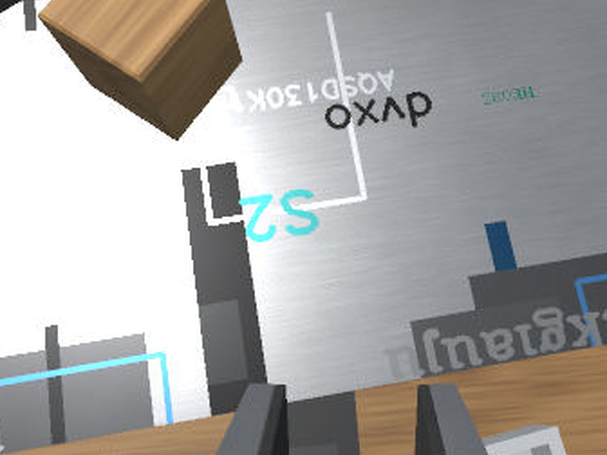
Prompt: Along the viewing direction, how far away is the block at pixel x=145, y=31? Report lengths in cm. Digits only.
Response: 17.1

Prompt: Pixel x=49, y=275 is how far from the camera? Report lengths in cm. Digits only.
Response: 18.9

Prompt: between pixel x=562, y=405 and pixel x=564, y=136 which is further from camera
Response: pixel x=564, y=136

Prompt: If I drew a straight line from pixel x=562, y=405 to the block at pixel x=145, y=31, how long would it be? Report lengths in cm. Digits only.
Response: 16.4

